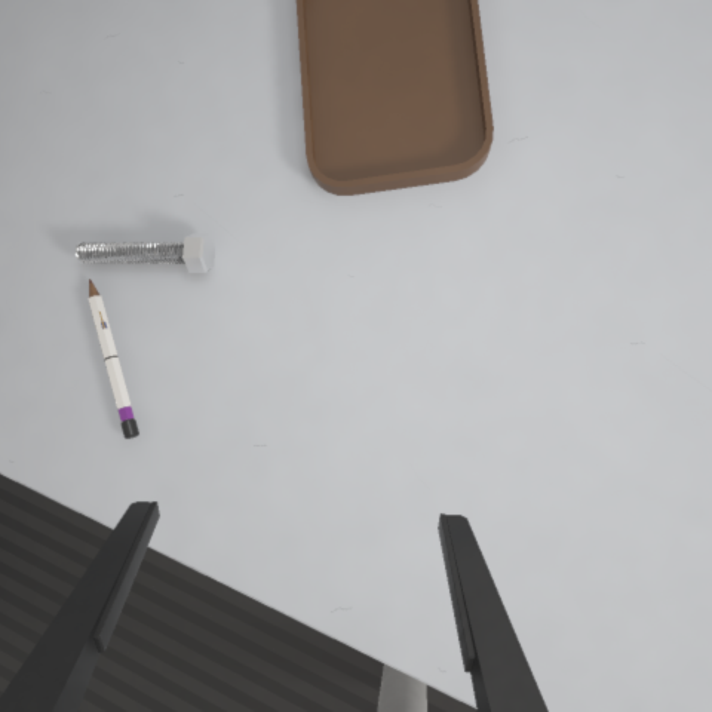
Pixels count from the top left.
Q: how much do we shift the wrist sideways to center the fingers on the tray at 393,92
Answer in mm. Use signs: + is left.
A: -43
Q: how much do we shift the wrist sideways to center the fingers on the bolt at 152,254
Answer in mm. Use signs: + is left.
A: 126
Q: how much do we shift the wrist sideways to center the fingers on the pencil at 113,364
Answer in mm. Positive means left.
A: 152
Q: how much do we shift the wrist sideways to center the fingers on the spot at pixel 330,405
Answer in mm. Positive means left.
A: -4
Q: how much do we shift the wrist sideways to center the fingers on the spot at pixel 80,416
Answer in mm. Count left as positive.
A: 179
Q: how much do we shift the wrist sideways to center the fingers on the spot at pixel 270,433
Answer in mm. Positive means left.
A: 36
